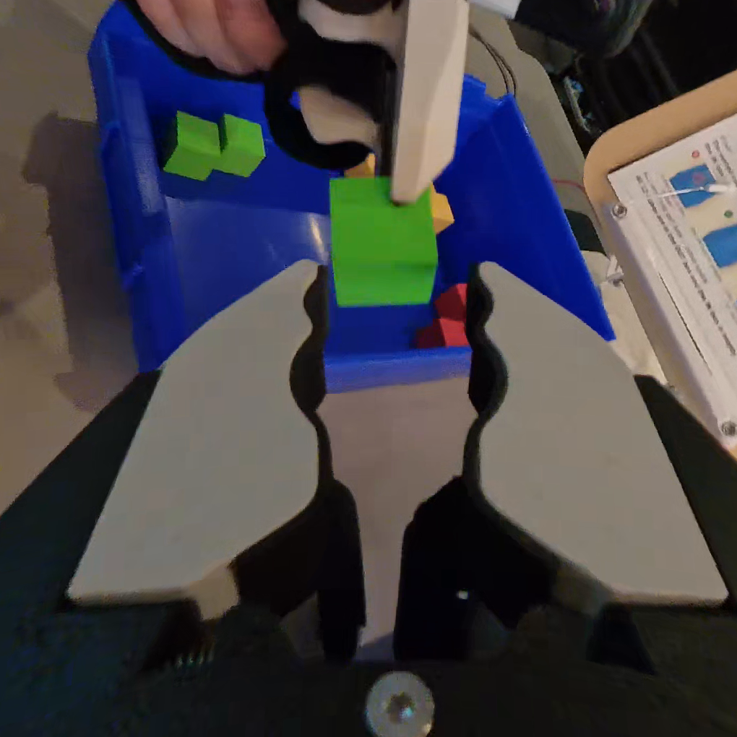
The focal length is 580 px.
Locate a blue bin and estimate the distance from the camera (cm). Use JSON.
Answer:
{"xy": [126, 140], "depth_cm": 27.3}

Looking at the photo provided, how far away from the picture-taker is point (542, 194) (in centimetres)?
42.1

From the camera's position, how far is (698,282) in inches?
17.96

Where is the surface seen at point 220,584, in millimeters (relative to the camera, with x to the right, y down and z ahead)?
(-16, 23, 68)

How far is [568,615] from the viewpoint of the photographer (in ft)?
0.206

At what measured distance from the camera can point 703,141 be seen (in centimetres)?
45.6

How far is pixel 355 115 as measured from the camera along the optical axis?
7.44 inches

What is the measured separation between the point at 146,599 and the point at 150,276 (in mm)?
213

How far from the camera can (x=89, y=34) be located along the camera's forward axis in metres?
0.339

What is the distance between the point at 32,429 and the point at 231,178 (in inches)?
7.50

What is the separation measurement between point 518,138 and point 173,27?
312 millimetres

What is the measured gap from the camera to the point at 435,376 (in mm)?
377

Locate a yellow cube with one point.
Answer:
(440, 212)

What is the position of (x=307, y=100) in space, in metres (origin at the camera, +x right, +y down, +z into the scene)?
(-0.020, -0.092, 0.188)

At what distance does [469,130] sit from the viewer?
1.501 ft

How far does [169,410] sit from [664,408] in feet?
0.243
